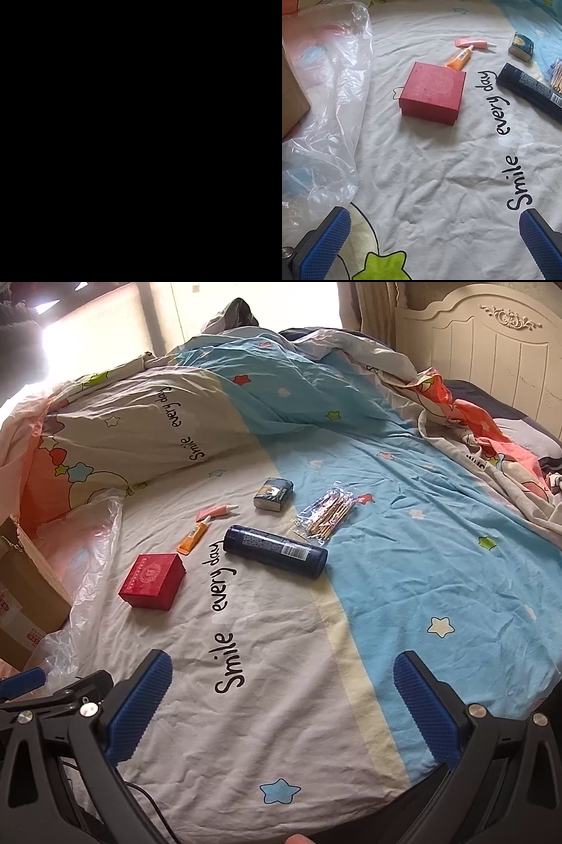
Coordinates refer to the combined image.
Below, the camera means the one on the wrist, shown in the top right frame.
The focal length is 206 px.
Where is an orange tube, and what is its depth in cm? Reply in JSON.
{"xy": [460, 57], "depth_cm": 29.9}
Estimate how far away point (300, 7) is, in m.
0.323
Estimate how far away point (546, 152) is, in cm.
25.5
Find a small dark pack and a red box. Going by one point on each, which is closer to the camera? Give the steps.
Small dark pack: pixel (521, 46), depth ≈ 31.5 cm
Red box: pixel (433, 98), depth ≈ 22.8 cm
Depths: 22.8 < 31.5
Closer: red box
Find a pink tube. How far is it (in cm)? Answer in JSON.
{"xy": [472, 43], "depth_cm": 32.2}
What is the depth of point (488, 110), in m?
0.271
